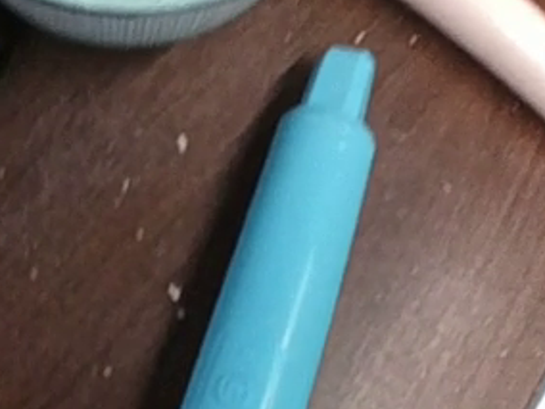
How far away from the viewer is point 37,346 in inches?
7.15

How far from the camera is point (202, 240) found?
20.5 centimetres

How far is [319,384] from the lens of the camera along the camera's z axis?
0.657ft

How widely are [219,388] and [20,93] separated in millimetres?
120

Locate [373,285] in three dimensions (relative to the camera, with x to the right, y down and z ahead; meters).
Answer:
(0.034, 0.027, 0.216)

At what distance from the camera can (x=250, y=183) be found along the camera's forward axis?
0.22m

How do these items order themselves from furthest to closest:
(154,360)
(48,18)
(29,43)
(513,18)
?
(513,18) > (29,43) > (154,360) > (48,18)

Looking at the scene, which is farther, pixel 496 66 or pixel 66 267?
pixel 496 66

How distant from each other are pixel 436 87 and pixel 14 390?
189mm

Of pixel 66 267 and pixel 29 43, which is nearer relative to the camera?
pixel 66 267

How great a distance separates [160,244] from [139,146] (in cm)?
3.4

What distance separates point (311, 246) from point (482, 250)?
0.274 feet

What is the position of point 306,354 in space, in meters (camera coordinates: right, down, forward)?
(0.009, 0.041, 0.174)

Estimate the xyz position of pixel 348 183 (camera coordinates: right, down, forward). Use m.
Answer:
(0.023, -0.006, 0.194)

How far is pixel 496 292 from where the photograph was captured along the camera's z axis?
228 mm

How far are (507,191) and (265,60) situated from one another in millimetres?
105

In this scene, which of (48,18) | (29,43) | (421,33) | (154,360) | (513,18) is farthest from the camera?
(421,33)

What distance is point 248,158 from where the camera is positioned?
0.22 meters

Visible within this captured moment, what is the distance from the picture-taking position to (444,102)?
0.25 m

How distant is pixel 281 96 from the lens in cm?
22.9

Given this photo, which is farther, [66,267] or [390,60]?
[390,60]

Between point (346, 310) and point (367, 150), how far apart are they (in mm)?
53

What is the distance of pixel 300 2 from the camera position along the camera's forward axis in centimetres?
24.5
